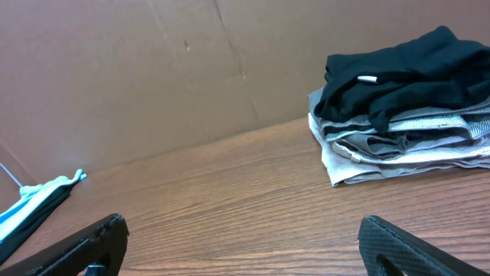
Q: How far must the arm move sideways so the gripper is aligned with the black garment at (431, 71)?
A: Roughly 227 mm to the right.
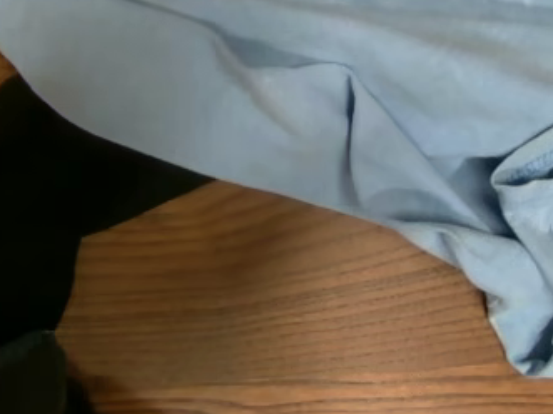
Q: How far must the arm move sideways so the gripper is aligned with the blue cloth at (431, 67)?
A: Roughly 49 mm to the right.
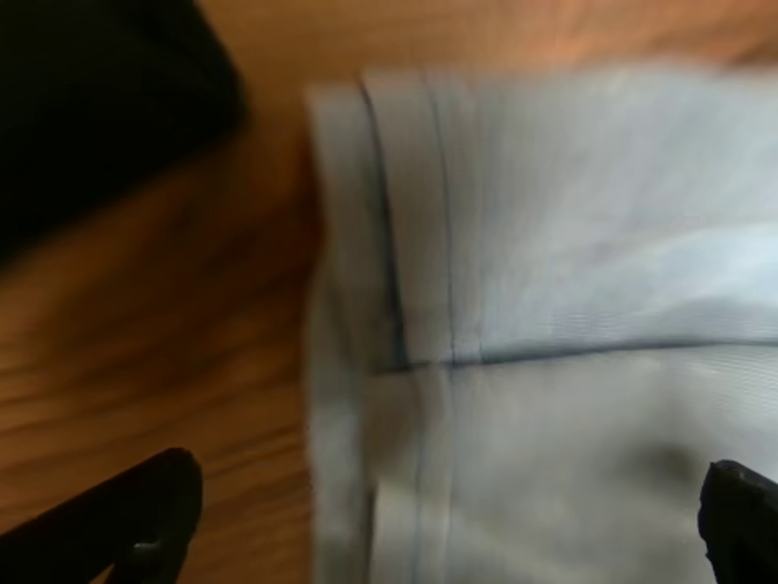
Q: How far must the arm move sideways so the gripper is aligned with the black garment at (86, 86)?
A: Roughly 73 mm to the left.
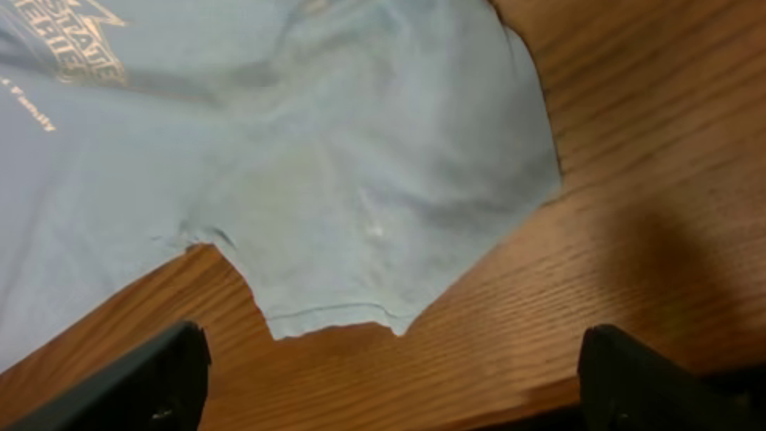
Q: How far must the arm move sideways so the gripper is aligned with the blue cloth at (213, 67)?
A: Roughly 94 mm to the left.
